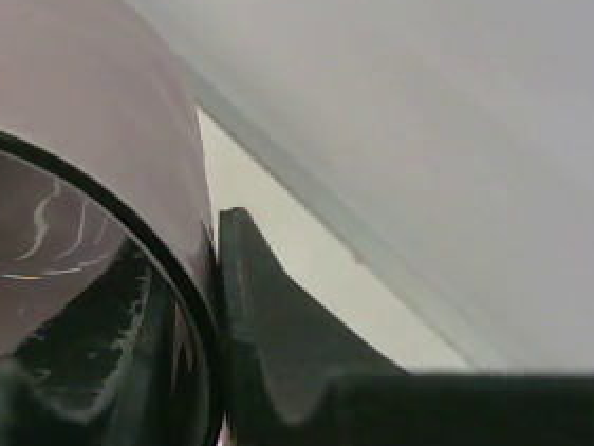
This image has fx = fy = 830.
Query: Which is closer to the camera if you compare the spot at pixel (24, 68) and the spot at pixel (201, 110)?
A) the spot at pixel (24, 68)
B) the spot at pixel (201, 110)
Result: A) the spot at pixel (24, 68)
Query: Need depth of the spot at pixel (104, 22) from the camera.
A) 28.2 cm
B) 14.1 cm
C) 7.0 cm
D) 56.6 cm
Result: B) 14.1 cm
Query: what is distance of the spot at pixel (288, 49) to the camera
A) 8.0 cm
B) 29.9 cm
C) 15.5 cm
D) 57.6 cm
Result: D) 57.6 cm
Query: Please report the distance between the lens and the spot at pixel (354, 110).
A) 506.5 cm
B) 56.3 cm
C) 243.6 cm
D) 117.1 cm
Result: B) 56.3 cm
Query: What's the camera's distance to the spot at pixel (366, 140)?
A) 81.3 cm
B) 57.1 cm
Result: B) 57.1 cm
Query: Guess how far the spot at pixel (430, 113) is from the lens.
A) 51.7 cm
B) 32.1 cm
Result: A) 51.7 cm
